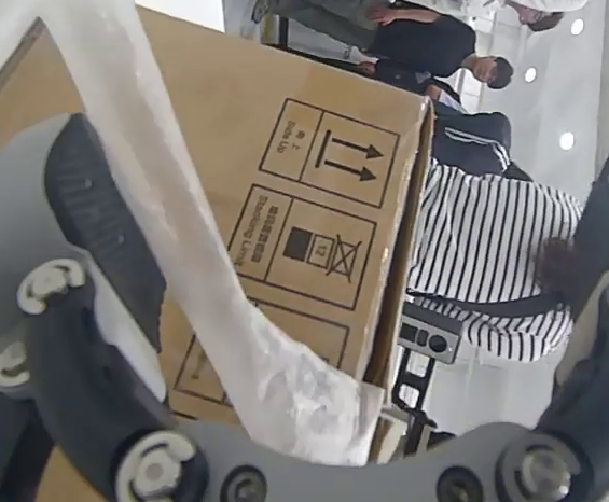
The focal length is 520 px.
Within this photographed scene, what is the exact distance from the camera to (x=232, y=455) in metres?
0.069

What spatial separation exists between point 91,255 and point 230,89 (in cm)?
12.6

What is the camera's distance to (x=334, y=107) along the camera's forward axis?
0.201 m

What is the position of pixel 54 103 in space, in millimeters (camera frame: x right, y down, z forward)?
(-94, -54, 192)

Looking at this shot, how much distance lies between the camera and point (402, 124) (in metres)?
0.202

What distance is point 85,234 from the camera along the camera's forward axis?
95 mm

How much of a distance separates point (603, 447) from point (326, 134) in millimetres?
151

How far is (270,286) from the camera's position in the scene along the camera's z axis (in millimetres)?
183

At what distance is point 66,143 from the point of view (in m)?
0.104

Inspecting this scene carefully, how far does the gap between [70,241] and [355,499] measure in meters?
0.059

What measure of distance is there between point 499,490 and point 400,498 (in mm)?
11

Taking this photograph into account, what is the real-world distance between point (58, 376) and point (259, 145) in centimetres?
13.1

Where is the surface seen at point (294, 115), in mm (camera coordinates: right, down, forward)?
(-4, -52, 199)

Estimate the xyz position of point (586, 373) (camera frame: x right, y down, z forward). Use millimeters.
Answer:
(40, 18, 75)

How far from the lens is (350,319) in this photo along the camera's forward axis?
0.183 m

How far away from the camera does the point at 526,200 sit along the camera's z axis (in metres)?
0.948

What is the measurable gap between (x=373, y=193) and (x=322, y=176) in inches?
0.79

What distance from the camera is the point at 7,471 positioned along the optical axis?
8.3cm
